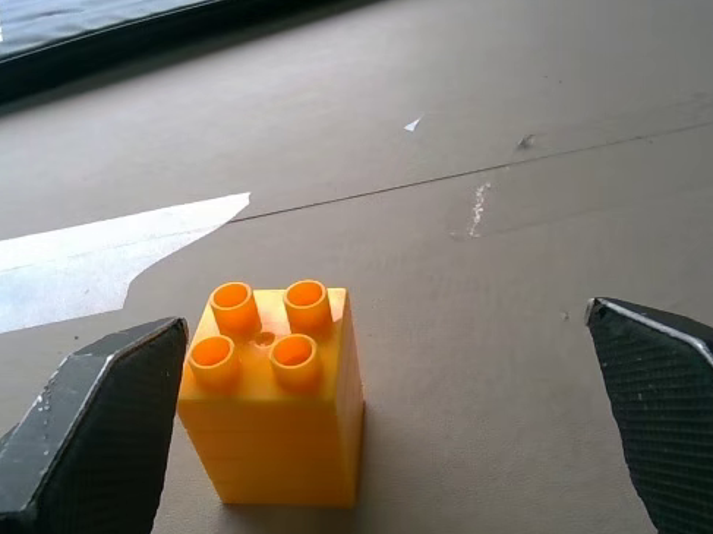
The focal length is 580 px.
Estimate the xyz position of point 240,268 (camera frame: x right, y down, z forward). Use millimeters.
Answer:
(-42, 1, 209)

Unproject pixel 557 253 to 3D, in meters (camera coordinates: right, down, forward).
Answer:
(0.066, -0.004, 0.192)

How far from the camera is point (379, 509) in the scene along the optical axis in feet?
0.43

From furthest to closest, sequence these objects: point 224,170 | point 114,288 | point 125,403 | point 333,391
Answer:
point 224,170
point 114,288
point 333,391
point 125,403

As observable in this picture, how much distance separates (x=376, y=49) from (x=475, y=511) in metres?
0.28

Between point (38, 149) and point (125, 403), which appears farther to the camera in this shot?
point (38, 149)

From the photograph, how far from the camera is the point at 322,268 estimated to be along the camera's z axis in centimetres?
20.2

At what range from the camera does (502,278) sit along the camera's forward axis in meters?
0.19

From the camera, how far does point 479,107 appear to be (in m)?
0.27

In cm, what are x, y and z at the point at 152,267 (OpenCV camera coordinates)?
(-7.7, 0.0, 21.5)

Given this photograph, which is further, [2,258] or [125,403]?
[2,258]

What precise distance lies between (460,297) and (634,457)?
9.7cm

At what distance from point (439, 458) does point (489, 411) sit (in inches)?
0.74

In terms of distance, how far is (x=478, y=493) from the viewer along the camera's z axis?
13.2 cm

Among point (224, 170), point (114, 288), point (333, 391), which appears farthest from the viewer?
point (224, 170)

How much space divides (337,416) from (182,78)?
0.28 meters

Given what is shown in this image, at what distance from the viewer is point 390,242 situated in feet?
0.68

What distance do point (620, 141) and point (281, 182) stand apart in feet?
0.45

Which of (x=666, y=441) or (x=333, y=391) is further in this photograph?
(x=333, y=391)

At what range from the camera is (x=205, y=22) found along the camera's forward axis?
0.38 metres

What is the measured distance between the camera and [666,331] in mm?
81

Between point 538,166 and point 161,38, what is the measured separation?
0.26 m

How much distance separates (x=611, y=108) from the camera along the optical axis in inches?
10.02
